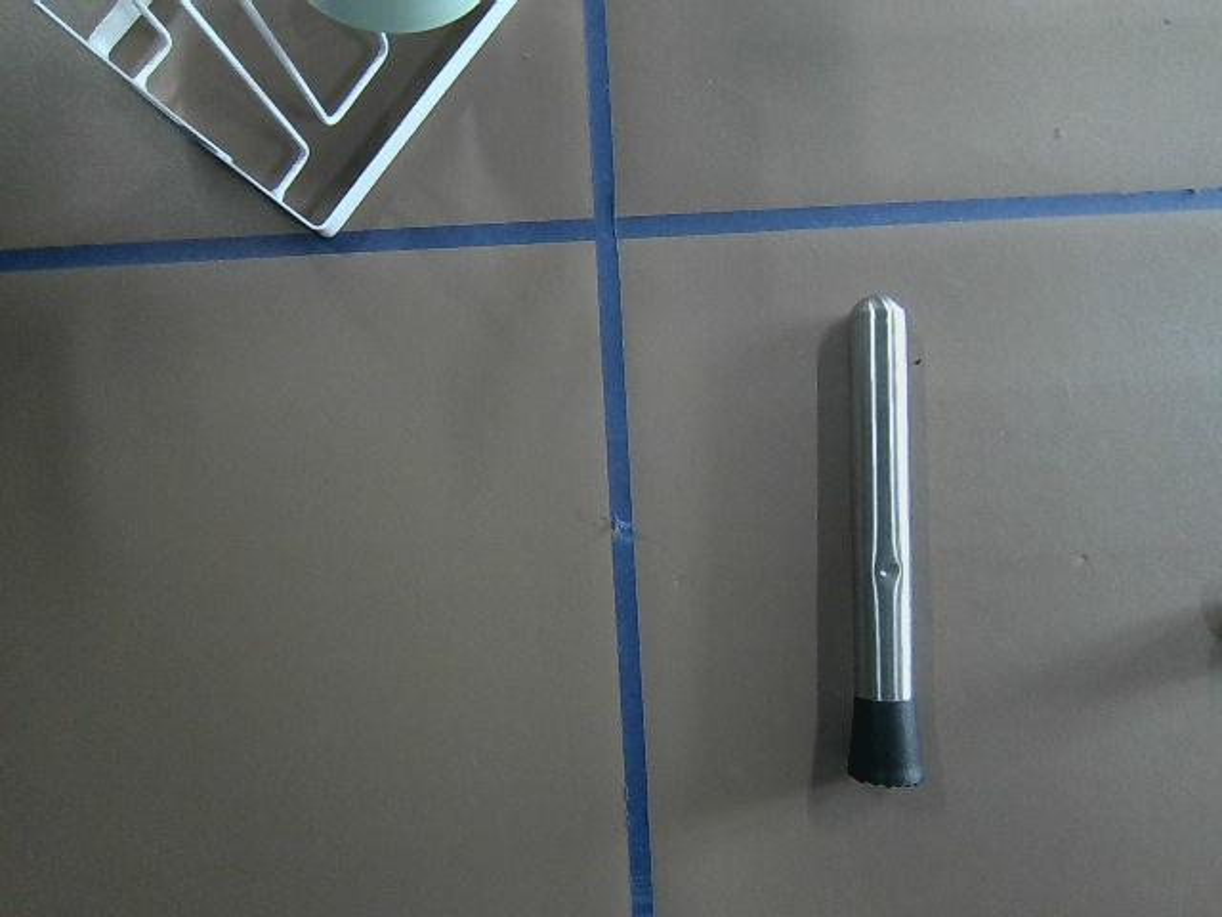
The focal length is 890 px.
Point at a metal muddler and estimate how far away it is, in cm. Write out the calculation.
Location: (884, 749)
Endpoints: (885, 298), (885, 786)
Size in pixels = 786 - 298 = 488 px
Actual size ~ 20.7 cm
Depth = focal length * actual size / size in pixels = 890 * 20.7 / 488 = 37.8 cm
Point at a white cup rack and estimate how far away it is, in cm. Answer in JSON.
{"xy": [325, 100], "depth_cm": 39.0}
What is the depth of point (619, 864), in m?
0.395
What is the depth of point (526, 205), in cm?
39.6
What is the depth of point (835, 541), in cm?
39.7
